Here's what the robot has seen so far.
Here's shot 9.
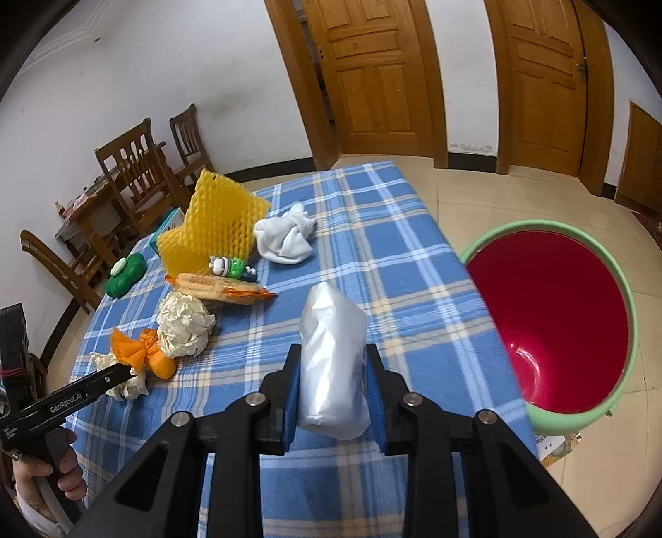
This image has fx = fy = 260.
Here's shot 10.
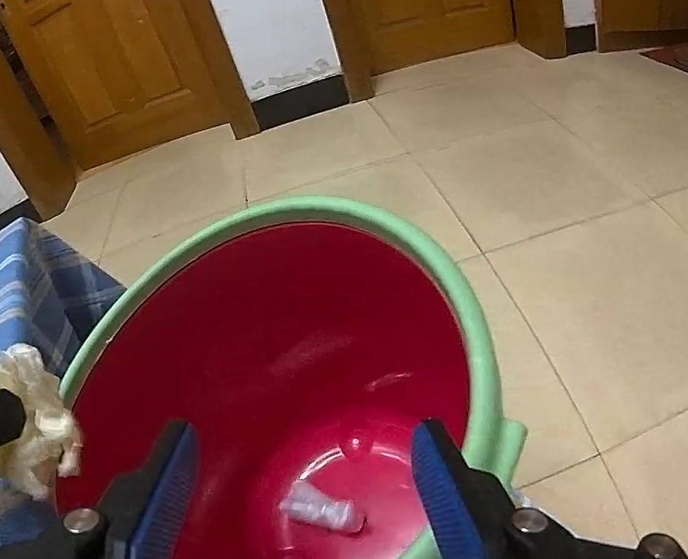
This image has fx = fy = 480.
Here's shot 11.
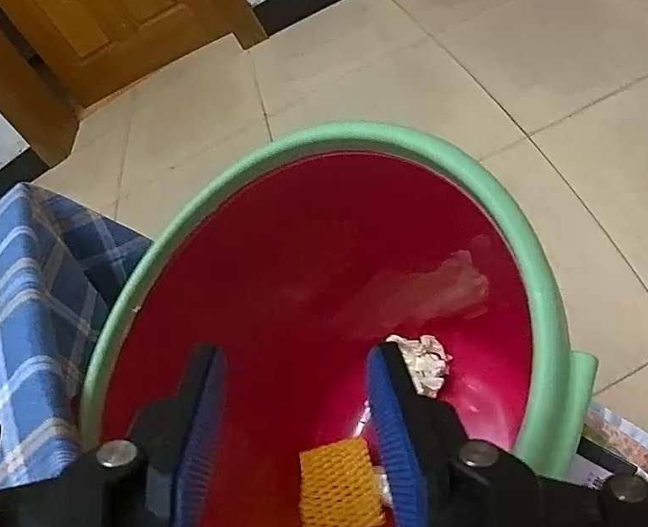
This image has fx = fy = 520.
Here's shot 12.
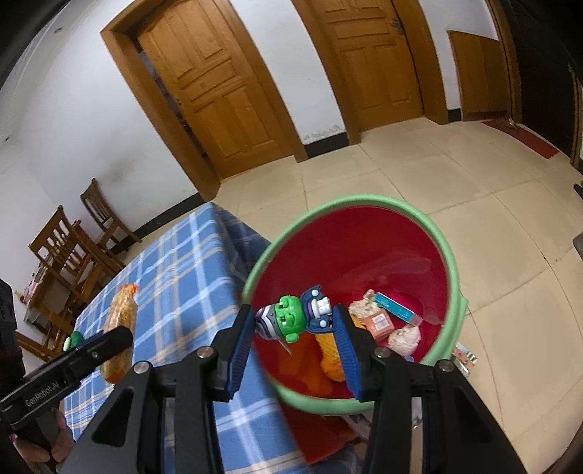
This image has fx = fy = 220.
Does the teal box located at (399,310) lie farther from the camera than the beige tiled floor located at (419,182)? Nope.
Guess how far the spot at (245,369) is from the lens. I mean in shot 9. 18.4 cm.
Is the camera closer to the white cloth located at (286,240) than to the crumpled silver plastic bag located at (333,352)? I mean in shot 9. Nope.
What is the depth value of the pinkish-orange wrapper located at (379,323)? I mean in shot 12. 35.9 cm.
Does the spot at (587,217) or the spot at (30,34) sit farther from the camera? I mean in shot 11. The spot at (30,34).
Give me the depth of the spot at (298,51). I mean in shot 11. 149.7 cm.
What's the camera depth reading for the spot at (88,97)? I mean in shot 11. 193.2 cm.
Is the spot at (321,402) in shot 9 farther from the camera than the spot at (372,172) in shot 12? Nope.
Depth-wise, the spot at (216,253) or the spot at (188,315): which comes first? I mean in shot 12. The spot at (188,315).
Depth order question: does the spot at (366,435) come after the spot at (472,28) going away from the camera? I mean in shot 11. Nope.
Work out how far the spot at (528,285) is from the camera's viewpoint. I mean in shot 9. 29.4 cm.
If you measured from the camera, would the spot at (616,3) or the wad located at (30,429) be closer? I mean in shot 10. The wad located at (30,429).
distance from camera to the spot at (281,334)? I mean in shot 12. 12.0 cm.
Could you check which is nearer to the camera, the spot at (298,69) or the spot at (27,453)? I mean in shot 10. The spot at (27,453).
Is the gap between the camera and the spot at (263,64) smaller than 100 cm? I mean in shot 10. Nope.
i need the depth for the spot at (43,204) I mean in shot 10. 167.0 cm.
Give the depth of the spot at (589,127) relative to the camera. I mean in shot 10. 129.8 cm.
